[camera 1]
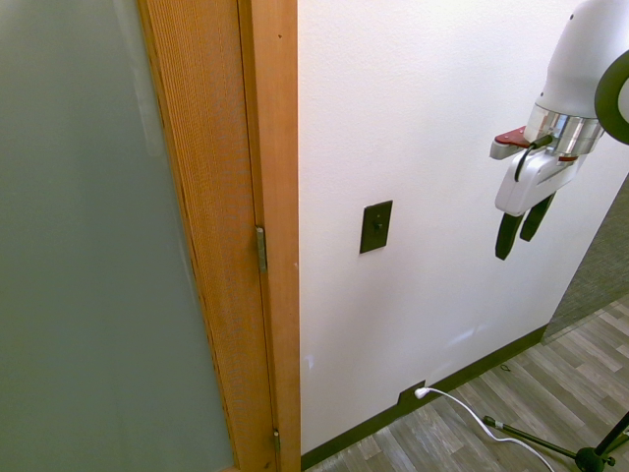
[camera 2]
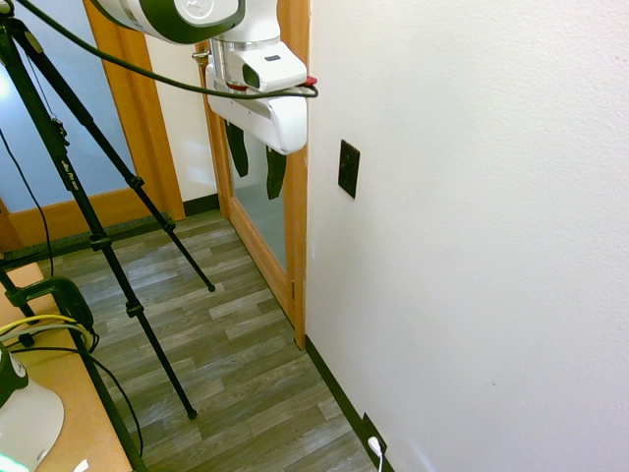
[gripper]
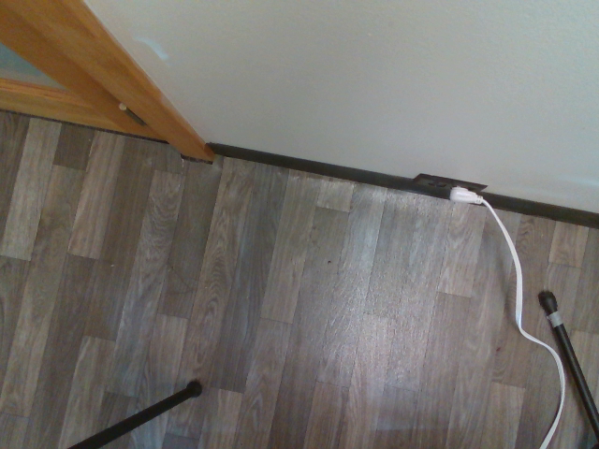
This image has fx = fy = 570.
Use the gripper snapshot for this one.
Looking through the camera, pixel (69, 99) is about eighty-one centimetres away.
